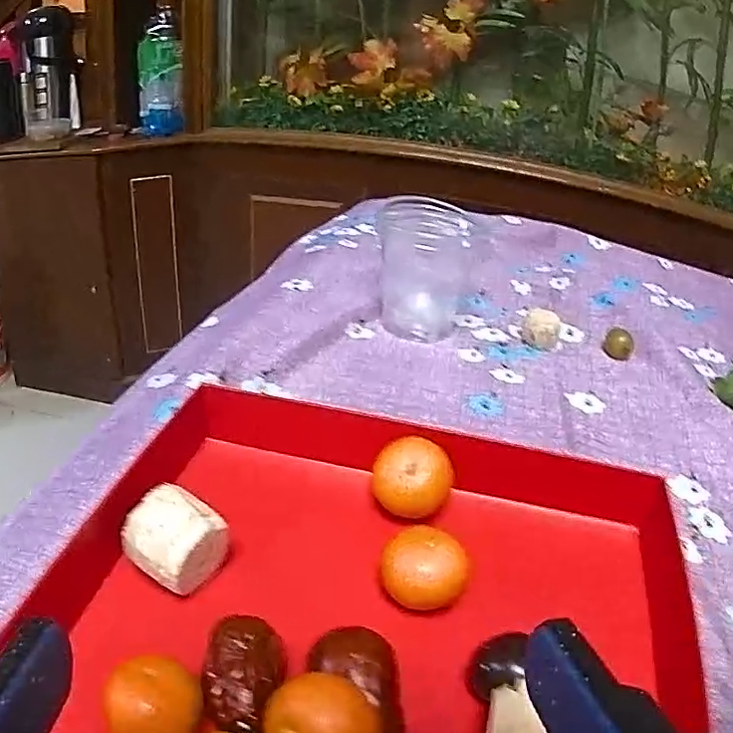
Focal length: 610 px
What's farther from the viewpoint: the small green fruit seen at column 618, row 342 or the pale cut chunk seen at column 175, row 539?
The small green fruit.
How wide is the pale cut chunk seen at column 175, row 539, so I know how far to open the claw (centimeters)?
4.0 centimeters.
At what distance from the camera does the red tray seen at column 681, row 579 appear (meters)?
0.206 meters.
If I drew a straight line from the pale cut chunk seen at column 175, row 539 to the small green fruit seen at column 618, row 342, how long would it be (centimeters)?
36.0 centimeters.
